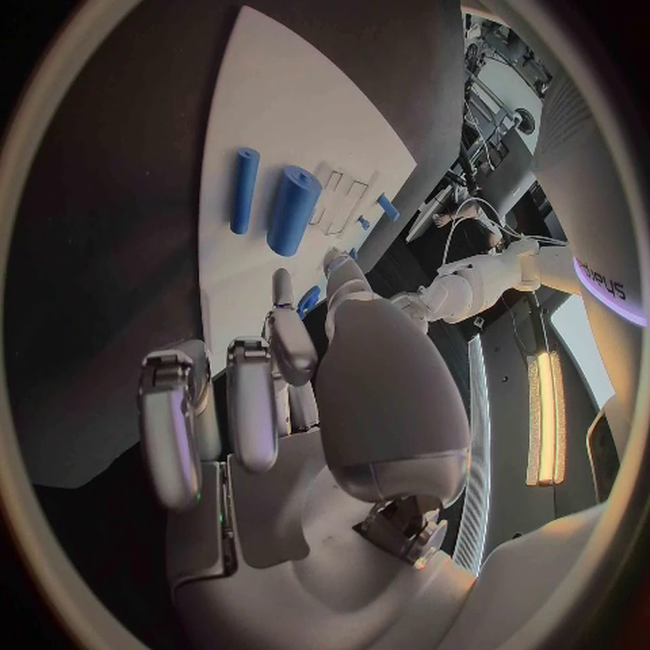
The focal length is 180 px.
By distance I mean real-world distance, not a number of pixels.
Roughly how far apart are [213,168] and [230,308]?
0.146 meters

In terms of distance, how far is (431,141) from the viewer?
25.2 centimetres

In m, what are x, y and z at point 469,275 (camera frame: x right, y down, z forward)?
(0.328, -0.086, 0.318)

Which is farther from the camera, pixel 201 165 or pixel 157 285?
pixel 157 285

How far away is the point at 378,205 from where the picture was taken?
301mm

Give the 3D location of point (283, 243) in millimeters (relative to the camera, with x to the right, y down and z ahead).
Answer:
(-31, -55, 148)

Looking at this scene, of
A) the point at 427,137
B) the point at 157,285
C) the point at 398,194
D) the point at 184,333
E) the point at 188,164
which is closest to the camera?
the point at 188,164

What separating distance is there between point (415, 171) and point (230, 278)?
1.316 feet

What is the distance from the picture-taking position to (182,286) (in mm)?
130

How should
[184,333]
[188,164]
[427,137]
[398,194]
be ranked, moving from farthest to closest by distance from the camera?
[398,194], [427,137], [184,333], [188,164]

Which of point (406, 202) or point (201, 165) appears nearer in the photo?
point (201, 165)

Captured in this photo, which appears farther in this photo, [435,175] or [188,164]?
[435,175]

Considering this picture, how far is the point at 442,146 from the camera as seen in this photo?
304 millimetres

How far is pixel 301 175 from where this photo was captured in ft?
0.390

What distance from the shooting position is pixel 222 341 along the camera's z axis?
25.3 centimetres

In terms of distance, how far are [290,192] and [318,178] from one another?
0.186 ft

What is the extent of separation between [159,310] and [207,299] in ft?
0.167

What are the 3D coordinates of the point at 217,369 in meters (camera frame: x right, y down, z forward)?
(-0.192, 0.067, 0.306)

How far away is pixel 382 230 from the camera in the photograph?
478mm

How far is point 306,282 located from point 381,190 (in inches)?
7.42

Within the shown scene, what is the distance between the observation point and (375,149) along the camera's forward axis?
0.581 feet

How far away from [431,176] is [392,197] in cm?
25.5

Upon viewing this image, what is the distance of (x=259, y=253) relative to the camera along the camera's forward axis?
181 mm
